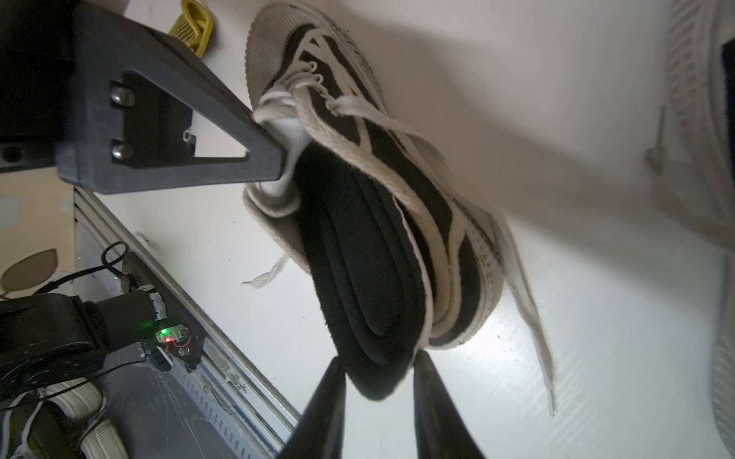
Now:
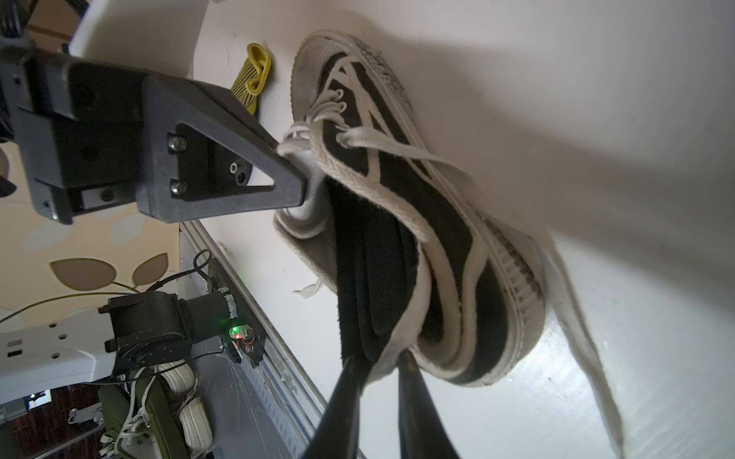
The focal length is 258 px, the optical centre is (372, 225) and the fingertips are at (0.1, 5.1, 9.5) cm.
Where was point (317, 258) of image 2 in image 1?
[291, 239]
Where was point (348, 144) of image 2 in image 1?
[339, 112]
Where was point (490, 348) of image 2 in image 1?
[467, 308]
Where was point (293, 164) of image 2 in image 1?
[270, 133]
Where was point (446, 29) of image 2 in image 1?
[416, 17]
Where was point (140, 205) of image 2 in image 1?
[63, 171]
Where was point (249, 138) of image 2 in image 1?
[219, 99]
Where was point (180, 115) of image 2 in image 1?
[130, 60]
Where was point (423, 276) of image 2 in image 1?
[414, 243]
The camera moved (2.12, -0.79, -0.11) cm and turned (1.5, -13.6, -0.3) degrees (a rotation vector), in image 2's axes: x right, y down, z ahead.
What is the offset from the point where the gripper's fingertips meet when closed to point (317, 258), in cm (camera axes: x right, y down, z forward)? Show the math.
Match in image 1: (291, 239)
Lens distortion: small
Without the rotation = (291, 239) rotated by (-1.5, 13.6, 0.3) degrees = (355, 245)
Disparity in x = 355 - 317 = 38 px
Pixels from centre = 355 - 372 = -17 px
Depth = (focal length × move right - pixels from centre × move ahead) / disparity = (258 × 2.12 - (-17) × (-0.11)) / 38 = (546.96 - 1.87) / 38 = 545.09 / 38 = 14.3 cm
Right of the camera = (x - centre x) × depth / focal length = (317 - 372) × 14.3 / 258 = -3.0 cm
Down from the camera = (y - centre y) × depth / focal length = (258 - 225) × 14.3 / 258 = 1.8 cm
From the fingertips = (right, down, depth) - fingertips = (-3.0, 1.8, 14.3) - (0.1, 5.1, 9.5) = (-3.1, -3.3, 4.8) cm
If I closed now, would that point be between the fingertips? no
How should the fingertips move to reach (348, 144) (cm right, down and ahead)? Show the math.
Match in image 1: (339, 112)
Lens distortion: small
Without the rotation = (339, 112) rotated by (-1.5, 13.6, 0.3) degrees = (401, 120)
Disparity in x = 401 - 348 = 53 px
Pixels from centre = 401 - 372 = 29 px
Depth = (focal length × move right - pixels from centre × move ahead) / disparity = (258 × 2.12 - 29 × (-0.11)) / 53 = (546.96 - (-3.19)) / 53 = 550.15 / 53 = 10.4 cm
Right of the camera ≈ -0.9 cm
Down from the camera ≈ -3.1 cm
From the fingertips = (right, down, depth) - fingertips = (-0.9, -3.1, 10.4) - (0.1, 5.1, 9.5) = (-1.0, -8.2, 0.9) cm
If I closed now, would that point be between the fingertips? no
